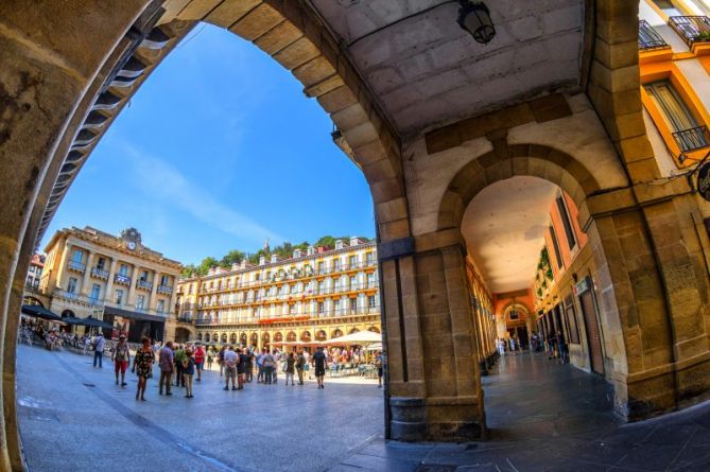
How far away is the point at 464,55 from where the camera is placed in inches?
194

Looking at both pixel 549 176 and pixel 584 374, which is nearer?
pixel 549 176

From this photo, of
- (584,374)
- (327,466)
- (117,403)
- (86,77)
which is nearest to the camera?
(86,77)

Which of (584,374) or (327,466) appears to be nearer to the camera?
(327,466)

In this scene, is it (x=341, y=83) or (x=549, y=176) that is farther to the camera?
(x=549, y=176)

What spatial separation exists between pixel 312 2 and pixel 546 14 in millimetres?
2948

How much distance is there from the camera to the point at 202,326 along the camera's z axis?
5944cm

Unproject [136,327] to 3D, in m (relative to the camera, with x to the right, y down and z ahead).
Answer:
(-29.51, 12.32, 47.09)

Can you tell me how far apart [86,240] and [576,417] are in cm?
4888

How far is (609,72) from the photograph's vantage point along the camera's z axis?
4.74 m

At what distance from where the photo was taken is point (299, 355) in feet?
52.4

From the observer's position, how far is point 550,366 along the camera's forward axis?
14.1m

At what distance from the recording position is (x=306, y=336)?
4822 cm

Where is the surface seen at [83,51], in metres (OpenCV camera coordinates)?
(-1.08, -0.73, 1.39)

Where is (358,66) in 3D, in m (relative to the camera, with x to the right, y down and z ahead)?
(0.05, -2.47, 5.08)

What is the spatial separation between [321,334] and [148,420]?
42.7 m

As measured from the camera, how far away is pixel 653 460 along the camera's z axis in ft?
9.96

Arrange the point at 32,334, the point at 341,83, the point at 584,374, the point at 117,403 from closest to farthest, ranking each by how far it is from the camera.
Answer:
the point at 341,83
the point at 117,403
the point at 584,374
the point at 32,334

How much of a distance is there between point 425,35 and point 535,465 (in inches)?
200

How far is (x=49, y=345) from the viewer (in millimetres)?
20594

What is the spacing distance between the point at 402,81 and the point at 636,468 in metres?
5.21

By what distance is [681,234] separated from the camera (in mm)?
4766

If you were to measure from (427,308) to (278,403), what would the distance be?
5470mm
